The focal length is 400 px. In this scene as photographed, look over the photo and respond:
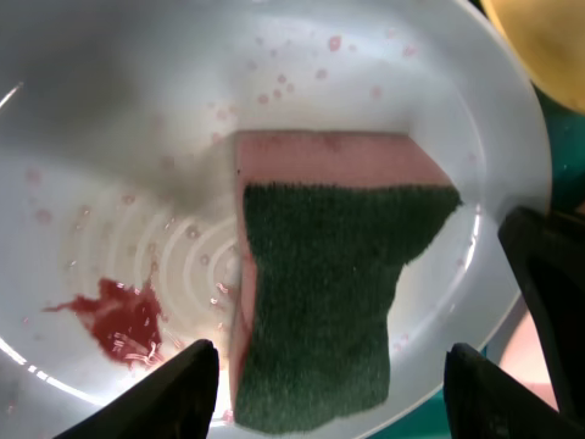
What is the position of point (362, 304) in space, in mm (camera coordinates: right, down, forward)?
(20, 24, 110)

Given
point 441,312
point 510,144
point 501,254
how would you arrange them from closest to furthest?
point 510,144 → point 501,254 → point 441,312

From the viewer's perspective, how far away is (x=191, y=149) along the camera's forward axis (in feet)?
0.354

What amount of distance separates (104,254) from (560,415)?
116mm

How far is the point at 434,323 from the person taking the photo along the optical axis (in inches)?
6.42

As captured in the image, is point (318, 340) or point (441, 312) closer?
point (318, 340)

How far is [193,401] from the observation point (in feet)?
0.267

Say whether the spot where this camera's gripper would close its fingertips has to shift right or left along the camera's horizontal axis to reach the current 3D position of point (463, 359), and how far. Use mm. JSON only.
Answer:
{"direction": "right", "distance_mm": 28}

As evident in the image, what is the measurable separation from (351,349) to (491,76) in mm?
87

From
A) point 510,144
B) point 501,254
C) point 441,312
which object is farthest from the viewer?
point 441,312

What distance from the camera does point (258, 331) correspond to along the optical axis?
115 mm

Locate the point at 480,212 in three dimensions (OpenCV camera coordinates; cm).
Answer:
(6.8, -0.2, 13.6)

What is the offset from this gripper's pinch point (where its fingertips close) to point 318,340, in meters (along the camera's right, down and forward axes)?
(-0.001, 0.001, 0.019)

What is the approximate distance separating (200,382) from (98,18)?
8.0cm

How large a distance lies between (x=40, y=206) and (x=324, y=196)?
0.244 feet

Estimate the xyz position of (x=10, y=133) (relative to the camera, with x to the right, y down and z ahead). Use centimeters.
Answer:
(-6.5, -2.0, 9.8)

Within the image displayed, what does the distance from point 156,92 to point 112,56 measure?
1.1 cm

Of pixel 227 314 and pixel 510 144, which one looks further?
pixel 227 314

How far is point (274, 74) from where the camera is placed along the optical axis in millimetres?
101

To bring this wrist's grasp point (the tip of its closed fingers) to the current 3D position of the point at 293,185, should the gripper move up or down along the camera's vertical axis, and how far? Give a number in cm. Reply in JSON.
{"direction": "up", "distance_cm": 4.1}

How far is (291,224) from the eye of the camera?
3.62 inches

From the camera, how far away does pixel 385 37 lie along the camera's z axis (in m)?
0.099

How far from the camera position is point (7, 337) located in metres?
0.127

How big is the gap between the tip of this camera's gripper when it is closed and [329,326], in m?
0.018

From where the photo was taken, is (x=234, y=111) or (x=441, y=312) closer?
(x=234, y=111)

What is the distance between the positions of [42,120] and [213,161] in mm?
40

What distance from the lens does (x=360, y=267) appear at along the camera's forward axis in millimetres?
103
